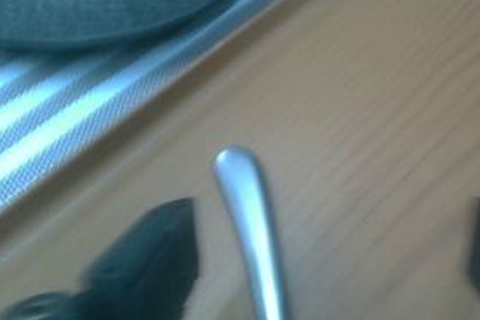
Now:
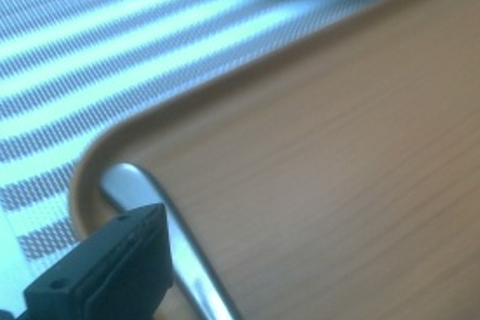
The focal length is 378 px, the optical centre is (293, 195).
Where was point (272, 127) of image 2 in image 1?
[74, 259]
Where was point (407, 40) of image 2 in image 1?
[231, 105]
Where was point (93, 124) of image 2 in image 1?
out of view
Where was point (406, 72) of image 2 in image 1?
[230, 145]
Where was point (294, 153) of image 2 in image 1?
hidden
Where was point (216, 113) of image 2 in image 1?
[6, 260]
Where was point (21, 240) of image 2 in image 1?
out of view
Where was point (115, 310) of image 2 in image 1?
on the gripper
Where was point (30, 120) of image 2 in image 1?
out of view
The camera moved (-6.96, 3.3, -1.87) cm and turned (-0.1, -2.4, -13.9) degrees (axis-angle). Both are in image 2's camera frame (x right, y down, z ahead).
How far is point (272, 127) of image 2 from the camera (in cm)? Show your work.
Match in image 1: (74, 259)
Lens distortion: small
Without the rotation = (74, 259) rotated by (0.1, 2.4, 13.9) degrees = (86, 206)
Shift in x = 86 − 272 = -186 px
Pixels from centre = 86 − 293 = -207 px
Depth = (focal length × move right − pixels from centre × move ahead) / shift = (378 × (-6.96) − (-207) × (-1.87)) / (-186) = (-2630.88 − 387.09) / (-186) = -3017.97 / (-186) = 16.2 cm
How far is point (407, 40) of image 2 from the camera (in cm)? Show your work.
Match in image 1: (231, 105)
Lens distortion: small
Without the rotation = (231, 105) rotated by (0.1, 2.4, 13.9) degrees = (270, 94)
Shift in x = 270 − 407 = -137 px
Pixels from centre = 270 − 293 = -23 px
Depth = (focal length × move right − pixels from centre × move ahead) / shift = (378 × (-6.96) − (-23) × (-1.87)) / (-137) = (-2630.88 − 43.01) / (-137) = -2673.89 / (-137) = 19.5 cm
